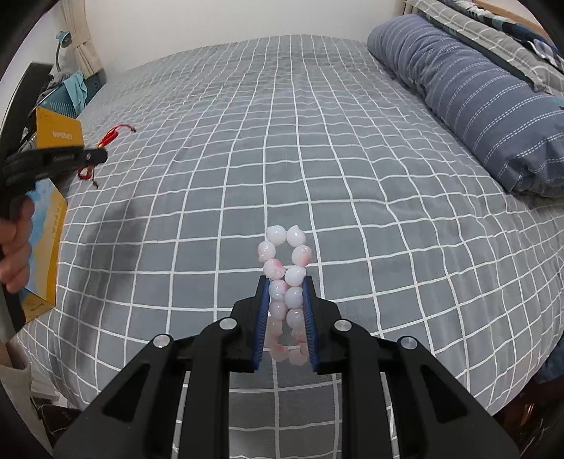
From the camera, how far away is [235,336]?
0.238ft

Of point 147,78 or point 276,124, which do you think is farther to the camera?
point 147,78

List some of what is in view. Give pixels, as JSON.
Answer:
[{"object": "red bracelet", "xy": [115, 135]}]

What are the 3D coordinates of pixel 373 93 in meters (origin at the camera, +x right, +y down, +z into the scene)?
(0.229, -0.366, 0.465)

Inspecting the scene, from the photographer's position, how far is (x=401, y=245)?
0.689ft

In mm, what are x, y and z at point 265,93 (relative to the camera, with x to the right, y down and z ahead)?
(-53, -333, 455)

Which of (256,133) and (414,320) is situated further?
(256,133)

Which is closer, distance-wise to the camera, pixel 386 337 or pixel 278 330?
pixel 278 330

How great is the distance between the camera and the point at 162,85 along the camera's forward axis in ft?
1.959

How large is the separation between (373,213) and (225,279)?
0.572 feet

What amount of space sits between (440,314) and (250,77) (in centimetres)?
71.5

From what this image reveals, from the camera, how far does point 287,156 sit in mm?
291

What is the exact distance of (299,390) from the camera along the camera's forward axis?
0.140 meters

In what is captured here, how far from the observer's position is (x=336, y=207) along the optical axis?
0.239m

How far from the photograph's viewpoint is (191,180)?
0.874 feet

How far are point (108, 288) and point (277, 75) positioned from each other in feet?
2.202

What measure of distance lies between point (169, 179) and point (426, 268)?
0.343 metres

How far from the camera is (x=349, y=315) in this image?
0.177m
